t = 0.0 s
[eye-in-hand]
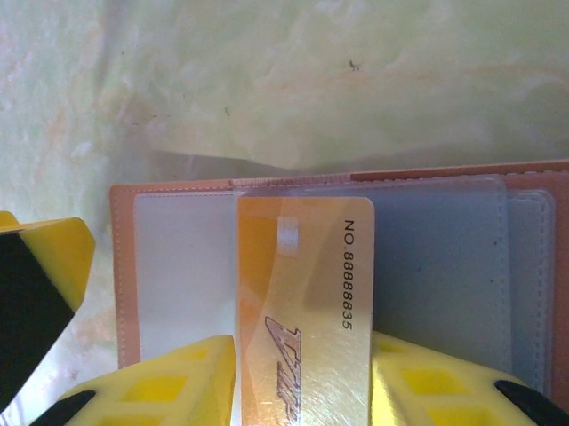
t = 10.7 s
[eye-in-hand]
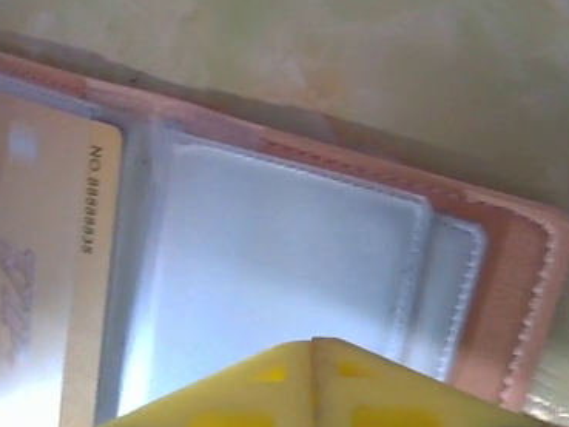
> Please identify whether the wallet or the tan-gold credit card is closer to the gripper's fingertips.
The wallet.
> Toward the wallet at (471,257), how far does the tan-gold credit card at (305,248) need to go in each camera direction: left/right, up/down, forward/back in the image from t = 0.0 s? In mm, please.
Right: 38 mm, down: 2 mm and back: 5 mm.
